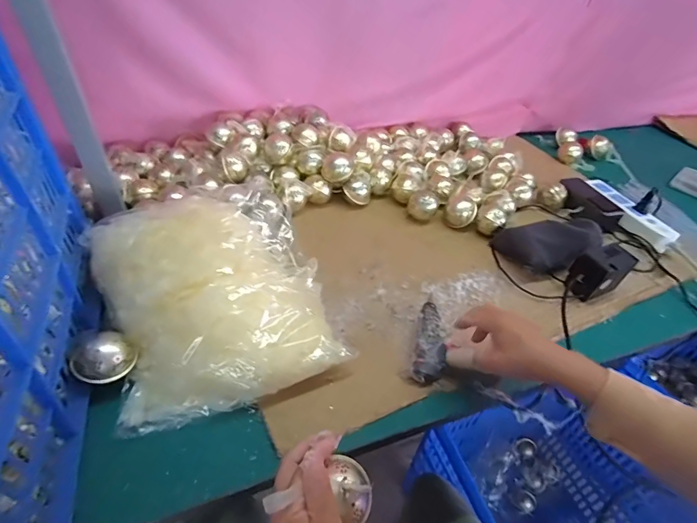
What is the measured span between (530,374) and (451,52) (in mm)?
788

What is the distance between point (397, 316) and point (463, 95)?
76.3 cm

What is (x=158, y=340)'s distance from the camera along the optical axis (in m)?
0.44

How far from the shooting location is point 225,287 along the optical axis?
44.4 cm

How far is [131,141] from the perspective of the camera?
0.79 meters

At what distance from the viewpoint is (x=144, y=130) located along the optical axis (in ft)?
2.61

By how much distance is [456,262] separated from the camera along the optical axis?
29.18 inches

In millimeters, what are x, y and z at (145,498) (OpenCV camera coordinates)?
(-190, 222, 369)

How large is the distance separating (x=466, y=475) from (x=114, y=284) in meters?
0.75

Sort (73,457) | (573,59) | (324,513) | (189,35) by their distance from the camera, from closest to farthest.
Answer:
(324,513) < (73,457) < (189,35) < (573,59)

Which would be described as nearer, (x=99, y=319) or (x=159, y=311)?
(x=159, y=311)

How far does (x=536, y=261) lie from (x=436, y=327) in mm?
251

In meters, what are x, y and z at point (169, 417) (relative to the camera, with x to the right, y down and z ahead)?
(-0.190, 0.165, 0.418)

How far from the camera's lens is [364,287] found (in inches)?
24.39

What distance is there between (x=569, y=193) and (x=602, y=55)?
67.7 centimetres

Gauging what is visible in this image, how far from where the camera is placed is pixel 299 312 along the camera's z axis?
18.49 inches

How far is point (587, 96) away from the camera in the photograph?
1.38 m

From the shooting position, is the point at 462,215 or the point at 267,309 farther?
the point at 462,215

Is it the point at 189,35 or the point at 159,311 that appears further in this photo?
the point at 189,35

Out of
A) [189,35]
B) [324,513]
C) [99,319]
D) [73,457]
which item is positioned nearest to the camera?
[324,513]

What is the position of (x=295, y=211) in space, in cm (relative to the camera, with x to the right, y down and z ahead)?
(-9.6, -8.9, 71.2)

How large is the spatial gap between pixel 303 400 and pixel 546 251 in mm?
472

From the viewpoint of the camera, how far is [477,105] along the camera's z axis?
1100 mm
